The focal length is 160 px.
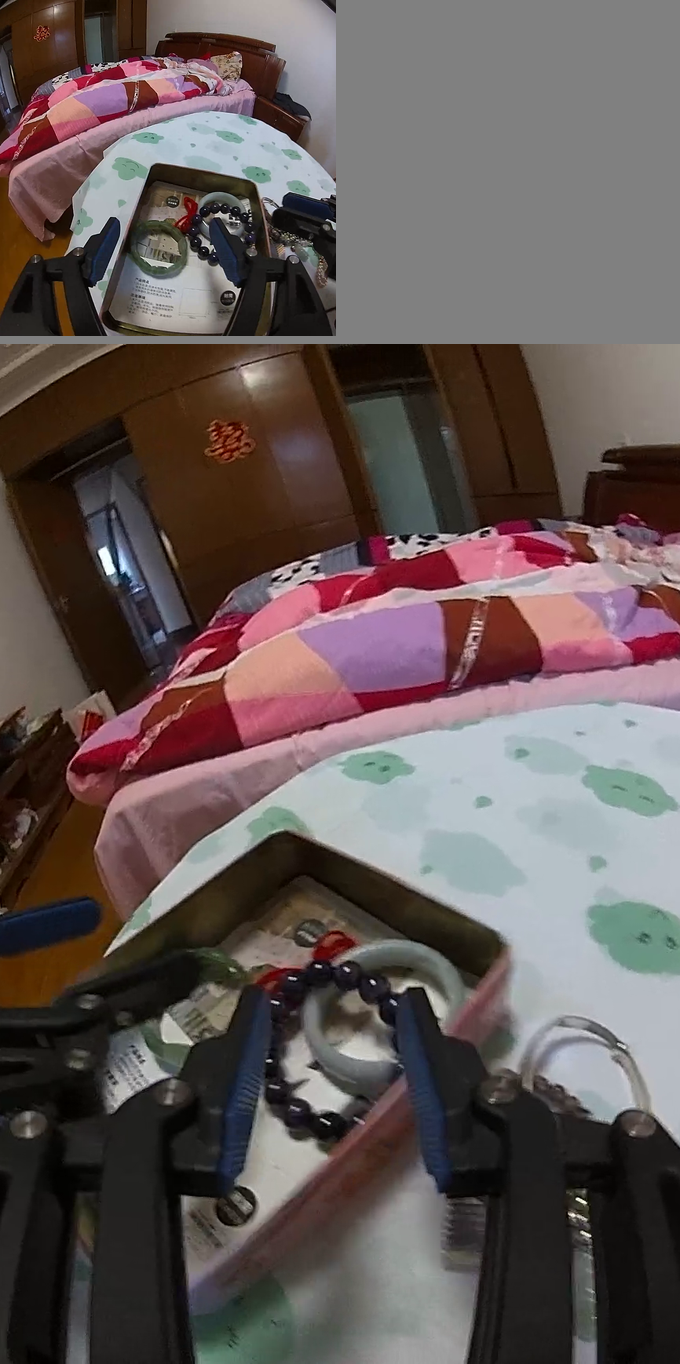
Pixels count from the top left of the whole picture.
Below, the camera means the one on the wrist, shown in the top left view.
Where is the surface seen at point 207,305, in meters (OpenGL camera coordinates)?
(0.043, -0.142, -0.116)

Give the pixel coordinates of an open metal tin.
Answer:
[258,191]

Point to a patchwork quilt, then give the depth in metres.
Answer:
[110, 103], 0.679 metres

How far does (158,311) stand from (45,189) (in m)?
0.704

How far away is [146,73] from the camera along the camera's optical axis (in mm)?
955

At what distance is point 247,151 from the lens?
31.9 cm

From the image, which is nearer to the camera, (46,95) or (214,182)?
(214,182)

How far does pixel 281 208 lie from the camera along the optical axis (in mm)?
100

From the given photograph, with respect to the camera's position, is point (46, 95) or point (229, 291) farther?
point (46, 95)

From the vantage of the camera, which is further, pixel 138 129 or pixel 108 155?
pixel 138 129

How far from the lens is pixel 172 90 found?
893mm

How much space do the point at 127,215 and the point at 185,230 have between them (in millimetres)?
78

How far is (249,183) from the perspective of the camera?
20.1 centimetres

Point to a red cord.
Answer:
[190,211]

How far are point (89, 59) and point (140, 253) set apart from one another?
3.979m

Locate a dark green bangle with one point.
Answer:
(158, 248)

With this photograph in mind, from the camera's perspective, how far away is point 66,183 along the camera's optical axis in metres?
0.616

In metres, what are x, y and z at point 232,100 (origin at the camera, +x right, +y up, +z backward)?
(0.512, 0.543, -1.107)

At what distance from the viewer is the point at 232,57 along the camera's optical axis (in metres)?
1.252

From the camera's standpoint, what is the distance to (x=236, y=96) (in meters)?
1.145

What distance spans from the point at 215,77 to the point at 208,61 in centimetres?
46.3

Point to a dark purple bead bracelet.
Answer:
(214, 207)
